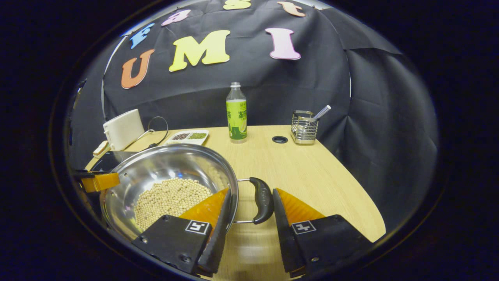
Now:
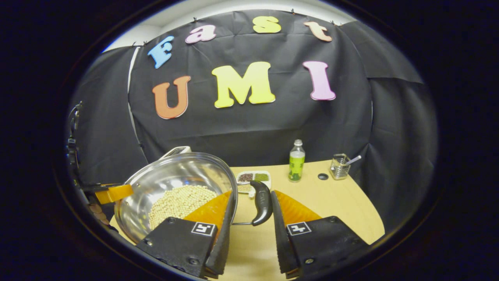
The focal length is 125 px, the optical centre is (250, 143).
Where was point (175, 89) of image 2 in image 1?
[139, 62]
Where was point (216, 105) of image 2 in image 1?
[170, 69]
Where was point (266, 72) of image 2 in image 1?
[224, 37]
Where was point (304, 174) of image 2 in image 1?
[252, 134]
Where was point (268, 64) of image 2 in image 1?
[228, 32]
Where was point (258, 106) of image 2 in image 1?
[212, 66]
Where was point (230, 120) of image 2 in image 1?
[182, 82]
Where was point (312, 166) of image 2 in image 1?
[267, 127]
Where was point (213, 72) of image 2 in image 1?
[175, 42]
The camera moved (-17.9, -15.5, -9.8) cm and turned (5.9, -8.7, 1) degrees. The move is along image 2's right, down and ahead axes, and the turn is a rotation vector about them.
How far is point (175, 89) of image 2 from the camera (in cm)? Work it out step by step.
Match in image 1: (139, 62)
Lens distortion: too large to triangulate
Depth ≈ 62.0 cm
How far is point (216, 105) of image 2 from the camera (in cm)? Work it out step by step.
Match in image 1: (170, 69)
Lens distortion: too large to triangulate
Depth ≈ 69.9 cm
